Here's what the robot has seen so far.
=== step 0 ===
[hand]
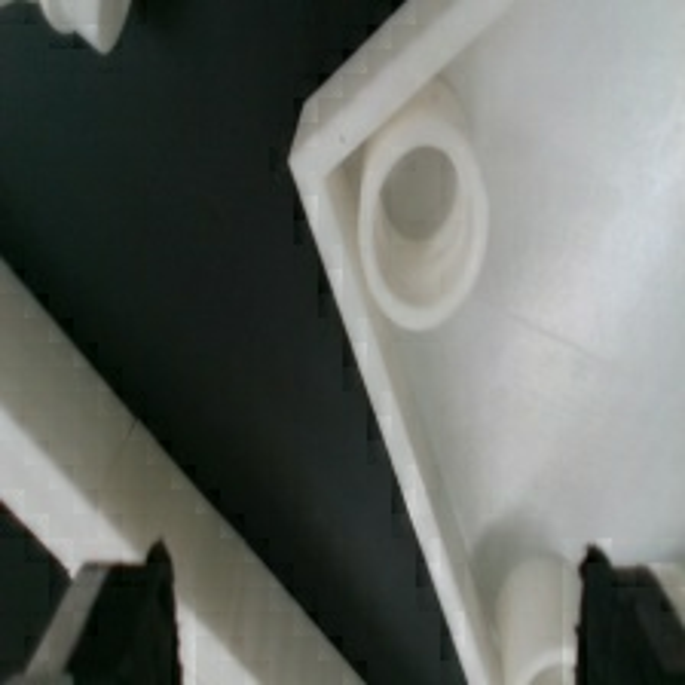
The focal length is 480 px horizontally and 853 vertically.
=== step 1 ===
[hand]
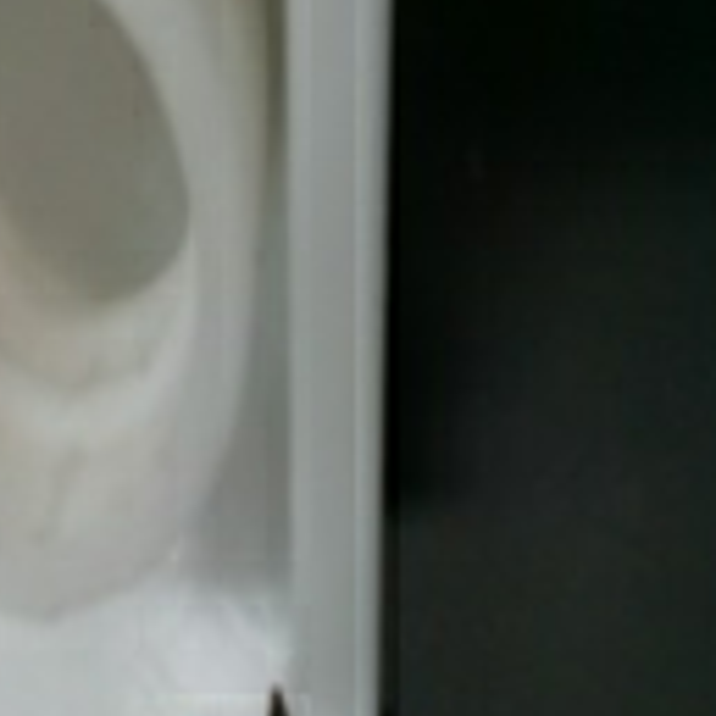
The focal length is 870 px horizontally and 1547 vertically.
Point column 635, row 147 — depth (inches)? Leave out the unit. 3.9
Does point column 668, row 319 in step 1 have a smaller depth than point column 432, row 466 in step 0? Yes
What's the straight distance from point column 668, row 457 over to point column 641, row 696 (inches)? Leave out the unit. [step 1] 0.8
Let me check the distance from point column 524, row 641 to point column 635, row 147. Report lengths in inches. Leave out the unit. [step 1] 1.5
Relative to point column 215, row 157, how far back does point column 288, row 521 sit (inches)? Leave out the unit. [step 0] 1.6
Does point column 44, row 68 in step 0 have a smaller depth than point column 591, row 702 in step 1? No
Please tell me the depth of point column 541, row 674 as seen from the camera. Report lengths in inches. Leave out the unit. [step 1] 4.5
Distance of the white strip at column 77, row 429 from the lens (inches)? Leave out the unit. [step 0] 6.7
